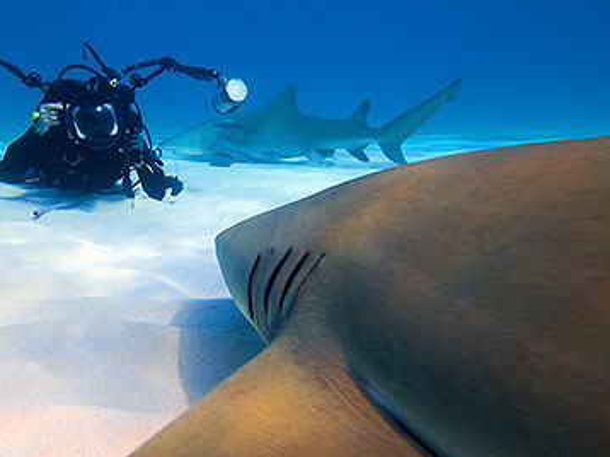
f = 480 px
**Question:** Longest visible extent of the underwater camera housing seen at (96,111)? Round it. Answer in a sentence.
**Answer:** I'd say 34 cm.

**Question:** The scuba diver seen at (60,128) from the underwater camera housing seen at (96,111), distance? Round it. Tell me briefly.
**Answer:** 26 cm

